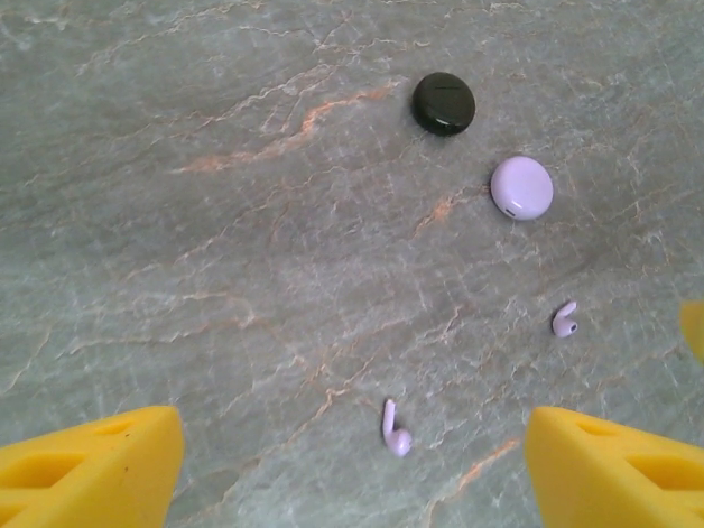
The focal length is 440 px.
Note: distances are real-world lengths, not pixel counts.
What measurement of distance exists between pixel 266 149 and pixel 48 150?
0.126m

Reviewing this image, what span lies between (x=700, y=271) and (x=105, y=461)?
1.569ft

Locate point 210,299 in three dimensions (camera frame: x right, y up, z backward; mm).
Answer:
(-84, -21, -259)

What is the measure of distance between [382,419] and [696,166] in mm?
397

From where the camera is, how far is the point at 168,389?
0.242m

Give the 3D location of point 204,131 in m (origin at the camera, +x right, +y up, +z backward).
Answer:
(-0.095, 0.085, -0.282)

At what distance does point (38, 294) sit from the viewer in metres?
0.233

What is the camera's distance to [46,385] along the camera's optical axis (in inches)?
8.85

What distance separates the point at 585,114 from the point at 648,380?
0.232 metres

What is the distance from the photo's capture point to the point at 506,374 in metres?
0.309

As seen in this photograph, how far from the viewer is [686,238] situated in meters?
0.398

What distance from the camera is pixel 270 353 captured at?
0.864ft

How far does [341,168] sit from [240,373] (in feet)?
0.495

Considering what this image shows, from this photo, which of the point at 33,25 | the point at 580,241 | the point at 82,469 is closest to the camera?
the point at 82,469

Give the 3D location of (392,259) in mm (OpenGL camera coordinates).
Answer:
(28, 3, -302)

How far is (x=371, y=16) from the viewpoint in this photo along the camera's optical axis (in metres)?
0.346

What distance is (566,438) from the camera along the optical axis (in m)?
0.076

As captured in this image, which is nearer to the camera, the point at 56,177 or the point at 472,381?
the point at 56,177

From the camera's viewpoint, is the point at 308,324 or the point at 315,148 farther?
the point at 315,148

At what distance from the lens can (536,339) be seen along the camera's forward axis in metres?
0.324

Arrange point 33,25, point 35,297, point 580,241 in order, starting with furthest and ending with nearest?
point 580,241
point 33,25
point 35,297

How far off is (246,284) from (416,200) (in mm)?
135

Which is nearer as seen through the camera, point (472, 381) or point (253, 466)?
point (253, 466)
